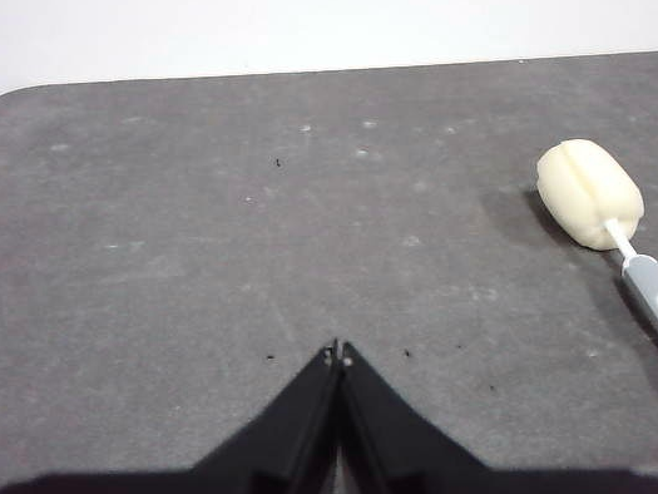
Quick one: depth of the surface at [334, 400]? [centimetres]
11.2 centimetres

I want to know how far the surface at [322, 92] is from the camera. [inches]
26.0 inches

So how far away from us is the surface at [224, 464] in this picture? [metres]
0.080 metres

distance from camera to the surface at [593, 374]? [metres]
0.279 metres

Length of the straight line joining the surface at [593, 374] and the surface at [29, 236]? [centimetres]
37.5 centimetres

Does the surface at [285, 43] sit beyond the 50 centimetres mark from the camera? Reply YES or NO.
YES

